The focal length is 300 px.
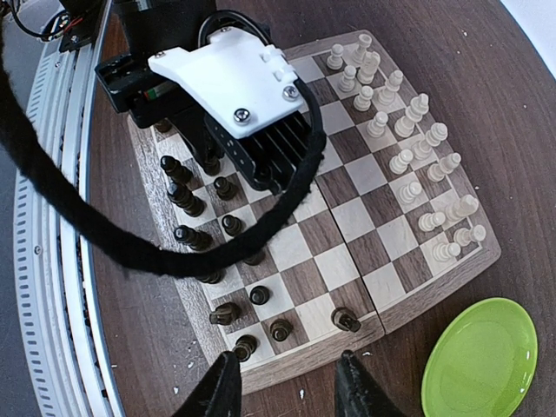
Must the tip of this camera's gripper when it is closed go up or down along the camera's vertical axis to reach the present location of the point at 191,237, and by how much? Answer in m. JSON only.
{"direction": "up", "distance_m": 0.033}

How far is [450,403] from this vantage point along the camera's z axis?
0.694 ft

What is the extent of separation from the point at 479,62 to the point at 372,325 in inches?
14.67

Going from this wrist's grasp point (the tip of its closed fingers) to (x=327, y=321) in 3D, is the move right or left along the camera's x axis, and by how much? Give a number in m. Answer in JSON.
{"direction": "right", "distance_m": 0.034}

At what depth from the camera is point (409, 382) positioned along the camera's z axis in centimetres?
22.7

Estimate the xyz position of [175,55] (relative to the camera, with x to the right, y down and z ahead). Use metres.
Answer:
(-0.052, -0.074, 0.125)

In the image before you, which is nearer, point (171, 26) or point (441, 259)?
point (171, 26)

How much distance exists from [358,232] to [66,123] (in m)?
0.365

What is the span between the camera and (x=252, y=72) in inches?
4.77

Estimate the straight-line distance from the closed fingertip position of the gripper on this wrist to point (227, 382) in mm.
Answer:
24

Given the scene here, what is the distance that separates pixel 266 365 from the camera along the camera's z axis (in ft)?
0.694

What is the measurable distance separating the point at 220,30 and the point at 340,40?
7.83 inches

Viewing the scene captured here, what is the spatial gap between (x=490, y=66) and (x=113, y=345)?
578 millimetres

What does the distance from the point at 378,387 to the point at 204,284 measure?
0.185 m

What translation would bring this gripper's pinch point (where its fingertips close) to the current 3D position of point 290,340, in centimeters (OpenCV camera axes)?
(0.5, 5.1, 12.5)

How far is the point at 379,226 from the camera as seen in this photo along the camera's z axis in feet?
0.778

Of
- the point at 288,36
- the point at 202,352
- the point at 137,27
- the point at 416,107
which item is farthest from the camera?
the point at 288,36

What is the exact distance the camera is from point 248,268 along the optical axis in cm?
23.1

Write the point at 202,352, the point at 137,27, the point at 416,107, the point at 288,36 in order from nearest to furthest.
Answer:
the point at 137,27 → the point at 416,107 → the point at 202,352 → the point at 288,36

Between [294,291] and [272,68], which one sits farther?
[294,291]

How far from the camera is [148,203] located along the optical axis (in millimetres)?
270

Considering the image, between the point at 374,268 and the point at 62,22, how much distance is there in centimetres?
61.5

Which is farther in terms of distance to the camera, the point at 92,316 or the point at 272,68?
the point at 92,316

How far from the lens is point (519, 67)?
319 mm

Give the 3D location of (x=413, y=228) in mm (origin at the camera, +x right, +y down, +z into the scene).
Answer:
(112, 19, 237)

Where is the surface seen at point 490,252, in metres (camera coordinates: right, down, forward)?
(0.198, 0.044, 0.231)

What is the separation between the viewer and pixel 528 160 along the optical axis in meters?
0.281
